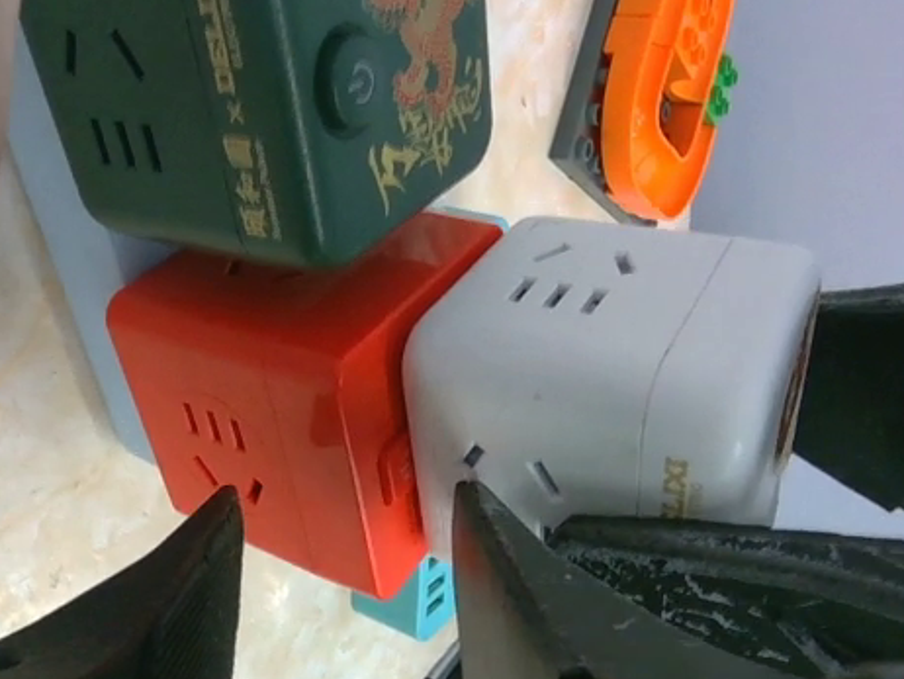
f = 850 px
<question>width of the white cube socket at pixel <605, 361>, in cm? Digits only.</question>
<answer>6.3</answer>
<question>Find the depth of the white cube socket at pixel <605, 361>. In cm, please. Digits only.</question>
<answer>12.7</answer>
